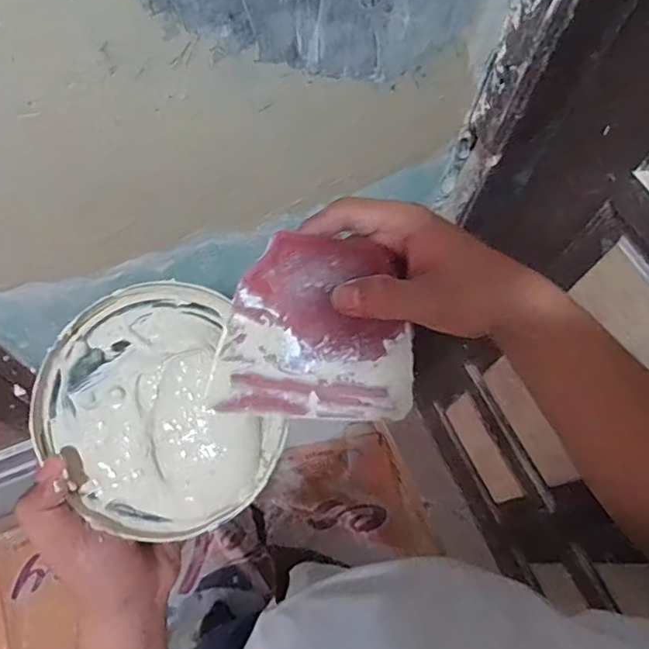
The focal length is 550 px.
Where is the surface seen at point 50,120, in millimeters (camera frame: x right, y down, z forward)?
(-204, -152, 379)

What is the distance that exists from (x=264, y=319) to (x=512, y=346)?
16.5cm

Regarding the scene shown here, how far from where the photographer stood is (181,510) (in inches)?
13.12

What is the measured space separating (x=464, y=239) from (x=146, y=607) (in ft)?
0.915

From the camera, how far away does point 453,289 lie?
12.45 inches

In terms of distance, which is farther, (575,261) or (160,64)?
(575,261)

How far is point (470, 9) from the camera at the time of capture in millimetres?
455

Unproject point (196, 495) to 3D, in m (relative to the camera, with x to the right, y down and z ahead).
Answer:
(-0.079, 0.101, 0.337)

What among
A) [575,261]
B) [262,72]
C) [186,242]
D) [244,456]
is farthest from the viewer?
[575,261]

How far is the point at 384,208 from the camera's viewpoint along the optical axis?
0.309m

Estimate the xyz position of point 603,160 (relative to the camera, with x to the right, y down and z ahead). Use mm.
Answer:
(282, -170, 565)

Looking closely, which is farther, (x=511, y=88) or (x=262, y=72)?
(x=511, y=88)

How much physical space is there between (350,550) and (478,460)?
42.0 centimetres

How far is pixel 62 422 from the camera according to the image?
323mm

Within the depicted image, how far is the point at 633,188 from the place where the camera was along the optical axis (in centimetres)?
55.1

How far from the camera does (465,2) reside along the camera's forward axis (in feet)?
1.459

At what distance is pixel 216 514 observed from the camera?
33.8cm

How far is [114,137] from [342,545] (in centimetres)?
118.7

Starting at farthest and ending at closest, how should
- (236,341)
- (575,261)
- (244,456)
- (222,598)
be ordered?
1. (222,598)
2. (575,261)
3. (244,456)
4. (236,341)

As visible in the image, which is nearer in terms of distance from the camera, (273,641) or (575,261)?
(273,641)

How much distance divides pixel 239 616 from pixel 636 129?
1.236m

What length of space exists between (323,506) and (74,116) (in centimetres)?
119.3

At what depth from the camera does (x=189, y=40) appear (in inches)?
14.54
